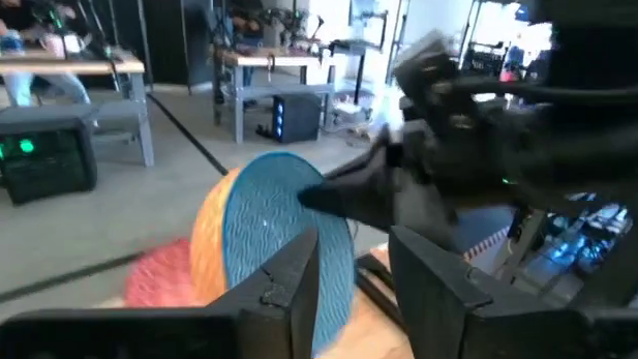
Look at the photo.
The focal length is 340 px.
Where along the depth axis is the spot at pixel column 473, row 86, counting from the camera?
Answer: About 17.1 centimeters
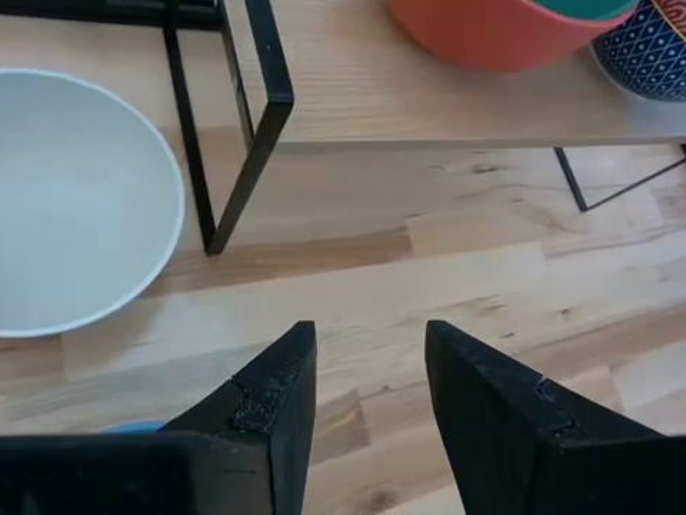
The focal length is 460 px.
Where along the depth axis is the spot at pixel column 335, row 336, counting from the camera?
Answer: About 35.5 centimeters
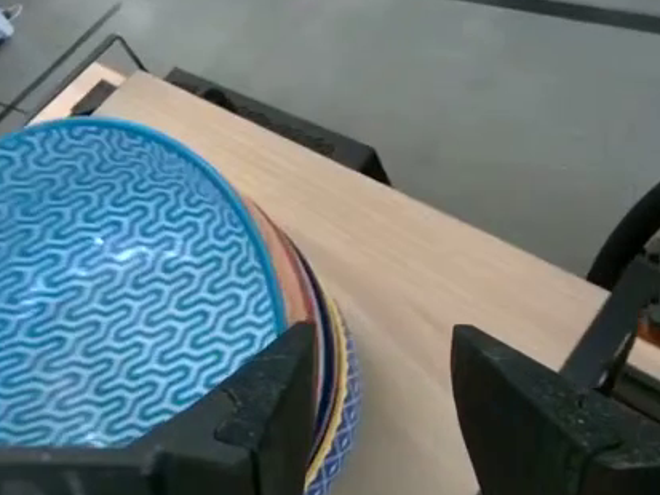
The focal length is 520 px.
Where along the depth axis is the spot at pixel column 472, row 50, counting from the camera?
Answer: About 183.6 centimeters
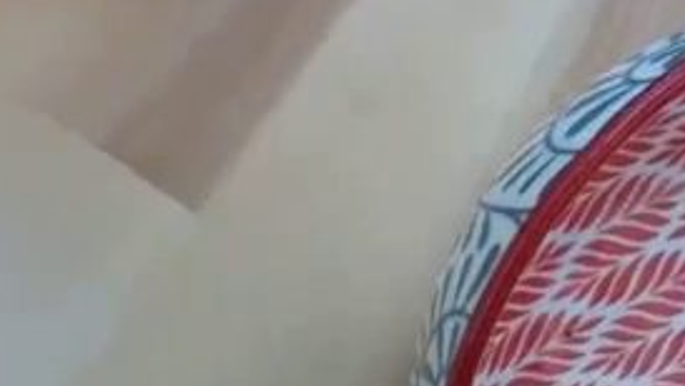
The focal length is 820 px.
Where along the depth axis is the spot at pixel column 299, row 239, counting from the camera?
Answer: About 19.1 centimeters
